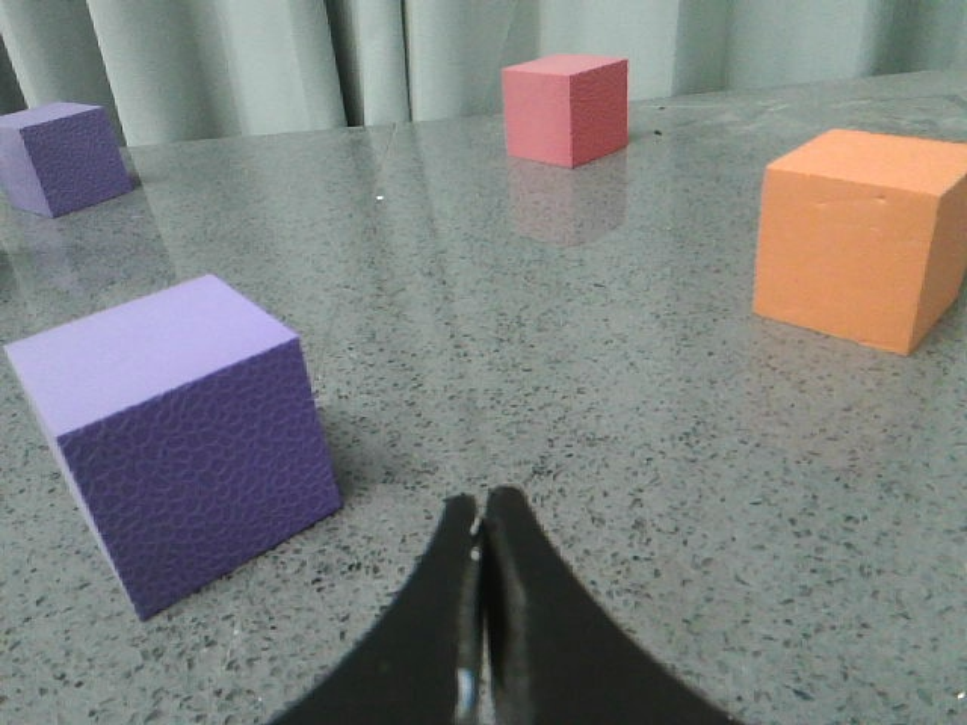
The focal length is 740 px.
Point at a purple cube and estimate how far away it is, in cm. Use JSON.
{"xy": [169, 396], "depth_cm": 18.0}
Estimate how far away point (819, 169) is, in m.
0.270
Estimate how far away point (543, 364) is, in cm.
28.9
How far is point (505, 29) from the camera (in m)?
0.659
